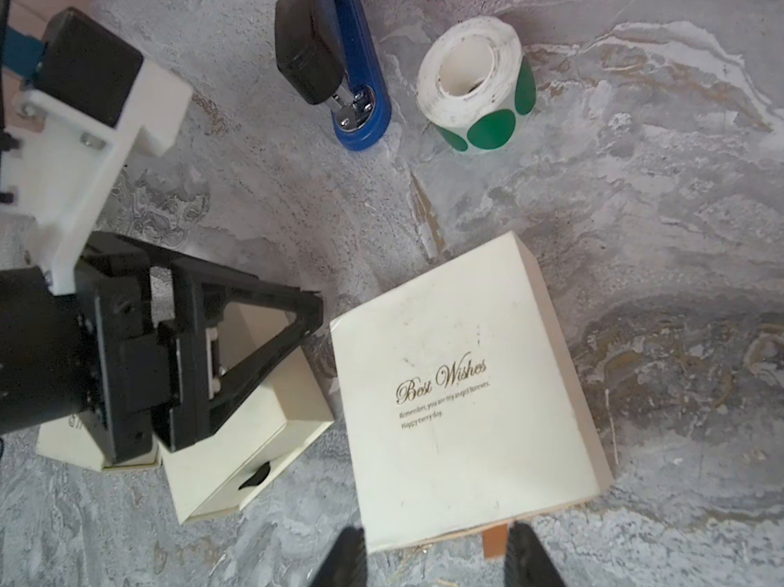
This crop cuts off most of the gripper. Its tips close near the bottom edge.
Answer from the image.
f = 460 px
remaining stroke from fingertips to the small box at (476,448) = 6.5 centimeters
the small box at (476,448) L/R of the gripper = right
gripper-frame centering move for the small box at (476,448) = 1.3 centimeters right, 3.7 centimeters down
